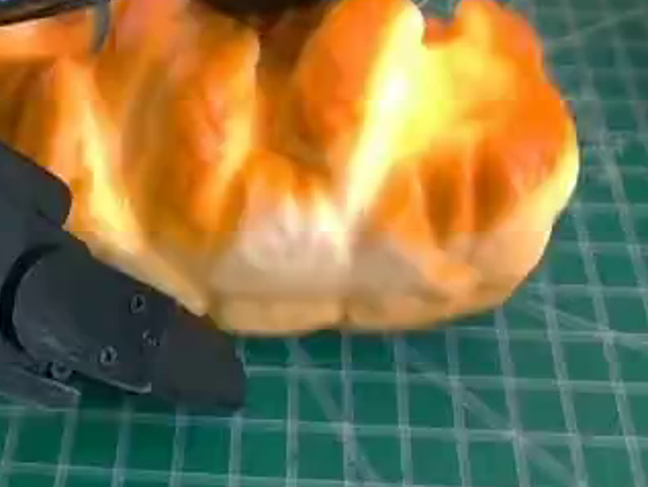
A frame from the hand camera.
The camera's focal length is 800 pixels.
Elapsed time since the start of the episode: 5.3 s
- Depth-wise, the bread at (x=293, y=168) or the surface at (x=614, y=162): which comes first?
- Going with the bread at (x=293, y=168).
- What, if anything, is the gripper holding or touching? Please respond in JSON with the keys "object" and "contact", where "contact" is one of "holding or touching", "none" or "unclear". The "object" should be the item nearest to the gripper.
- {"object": "bread-like item", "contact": "unclear"}
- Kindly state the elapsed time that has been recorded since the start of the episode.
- 5.3 seconds
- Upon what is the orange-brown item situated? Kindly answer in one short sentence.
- The orange-brown item is on a green mat with white grid lines.
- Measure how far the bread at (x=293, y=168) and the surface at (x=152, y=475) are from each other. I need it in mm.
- Close to 56 millimetres.
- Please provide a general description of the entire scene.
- A large, bread-like object with glossy orange-brown ridges and a paler base occupies the upper part of the view. It rests on a green surface marked with a grid of white lines. A black gripper finger with visible screws extends from the left, and another dark part is visible at the top edge.
